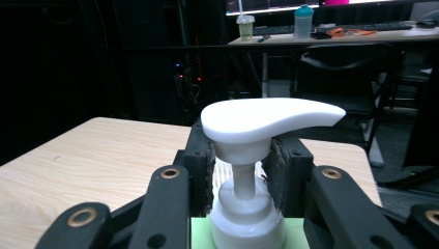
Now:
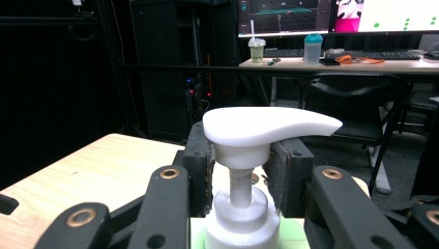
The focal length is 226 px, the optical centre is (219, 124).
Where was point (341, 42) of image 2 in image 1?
[332, 17]
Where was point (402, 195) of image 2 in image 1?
[394, 167]
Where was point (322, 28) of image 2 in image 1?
[312, 2]
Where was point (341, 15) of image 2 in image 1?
out of view
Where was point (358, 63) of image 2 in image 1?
[350, 35]
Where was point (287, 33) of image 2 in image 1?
[276, 9]
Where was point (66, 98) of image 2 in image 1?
[48, 86]
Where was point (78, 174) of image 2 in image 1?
[60, 159]
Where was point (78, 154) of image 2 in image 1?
[60, 139]
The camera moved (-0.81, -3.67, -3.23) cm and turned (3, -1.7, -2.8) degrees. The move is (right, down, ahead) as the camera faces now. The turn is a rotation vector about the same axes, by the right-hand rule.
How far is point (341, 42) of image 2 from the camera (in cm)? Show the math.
Same point in image 1: (332, 17)
Lens distortion: small
With the camera's turn undone = (332, 17) rotated by (-3, 1.7, 2.8) degrees = (343, 35)
Disparity in y = 35 - 42 = -7 px, too small to triangulate
Depth by eye: about 167.6 cm
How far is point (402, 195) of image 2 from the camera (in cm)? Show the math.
Same point in image 1: (394, 167)
Lens distortion: small
With the camera's turn undone = (394, 167) rotated by (-3, 1.7, 2.8) degrees = (405, 190)
Disparity in y = 190 - 195 = -5 px, too small to triangulate
Depth by eye: about 127.9 cm
